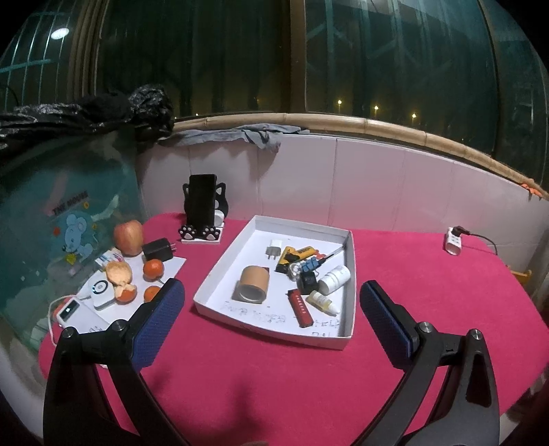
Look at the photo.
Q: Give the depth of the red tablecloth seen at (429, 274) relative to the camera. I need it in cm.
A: Around 39.9cm.
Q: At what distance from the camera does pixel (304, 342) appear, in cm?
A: That's 27.8cm.
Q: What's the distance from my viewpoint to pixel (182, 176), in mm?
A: Somewhere near 572mm.
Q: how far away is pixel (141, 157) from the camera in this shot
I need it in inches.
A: Estimated at 21.7in.
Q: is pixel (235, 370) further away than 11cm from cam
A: yes
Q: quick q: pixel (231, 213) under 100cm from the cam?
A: yes
